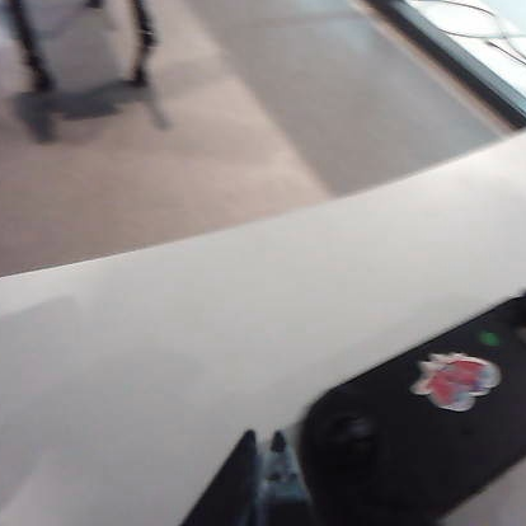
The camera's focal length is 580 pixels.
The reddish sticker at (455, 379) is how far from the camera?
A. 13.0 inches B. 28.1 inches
A. 13.0 inches

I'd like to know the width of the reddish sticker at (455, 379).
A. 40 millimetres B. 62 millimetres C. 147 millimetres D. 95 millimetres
A. 40 millimetres

